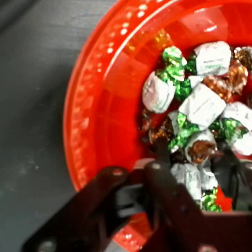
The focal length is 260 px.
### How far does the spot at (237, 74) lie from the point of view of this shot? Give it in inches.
6.0

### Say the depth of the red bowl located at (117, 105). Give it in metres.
0.149

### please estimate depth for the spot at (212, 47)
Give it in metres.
0.147

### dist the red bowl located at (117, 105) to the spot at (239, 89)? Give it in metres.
0.077

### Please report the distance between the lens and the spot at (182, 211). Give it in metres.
0.087

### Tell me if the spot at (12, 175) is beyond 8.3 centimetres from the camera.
yes

